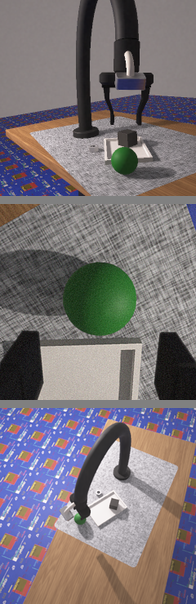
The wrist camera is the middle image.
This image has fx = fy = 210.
Operator: As seen in the photo, which lies farther from the camera: the ball seen at (99, 299) or the tray seen at (89, 382)? Answer in JSON.
Robot: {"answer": "tray"}
Operator: Let me know the depth of the point at (183, 296). Report lengths in mm. No need to be exact. Answer in JSON.
Robot: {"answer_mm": 201}
Operator: Measure the ball seen at (99, 299) to the tray seen at (89, 382), straight line. Report lengths in mm. No need to be exact. Answer in JSON.
Robot: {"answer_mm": 120}
Operator: is the camera less than 100 millimetres away from the point at (107, 377)
Answer in JSON.
Robot: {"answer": false}
Operator: Depth to the point at (29, 295), please. Report lengths in mm. No need to be exact. Answer in JSON.
Robot: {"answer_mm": 191}
